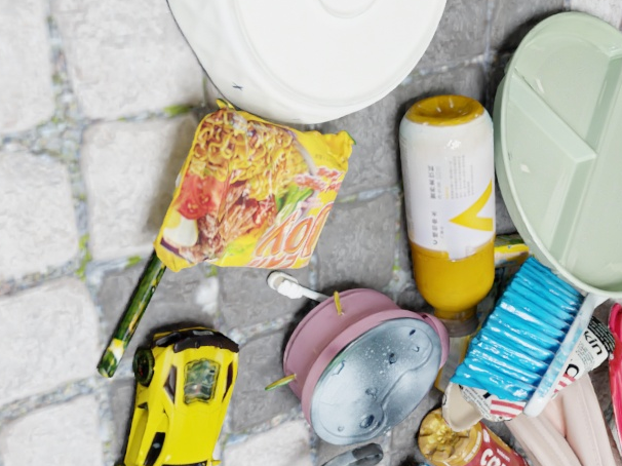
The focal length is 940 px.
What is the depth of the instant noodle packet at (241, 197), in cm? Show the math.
Opposite edges: (234, 107), (176, 272)
Real size ~ 11.1 cm
Size in the image = sqrt((234 - 176)**2 + (272 - 107)**2) = 175 px
Distance = focal length * real size / size in the image = 940 * 11.1 / 175 = 59.6 cm
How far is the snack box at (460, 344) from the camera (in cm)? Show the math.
Opposite edges: (523, 239), (434, 383)
Real size ~ 14.9 cm
Size in the image = sqrt((523 - 434)**2 + (383 - 239)**2) = 169 px
Distance = focal length * real size / size in the image = 940 * 14.9 / 169 = 82.9 cm
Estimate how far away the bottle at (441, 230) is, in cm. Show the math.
Opposite edges: (445, 94), (455, 334)
Real size ~ 18.4 cm
Size in the image = sqrt((455 - 445)**2 + (334 - 94)**2) = 240 px
Distance = focal length * real size / size in the image = 940 * 18.4 / 240 = 72.1 cm
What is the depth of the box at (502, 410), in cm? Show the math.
Opposite edges: (444, 418), (614, 339)
Real size ~ 16.3 cm
Size in the image = sqrt((614 - 444)**2 + (418 - 339)**2) = 187 px
Distance = focal length * real size / size in the image = 940 * 16.3 / 187 = 81.9 cm
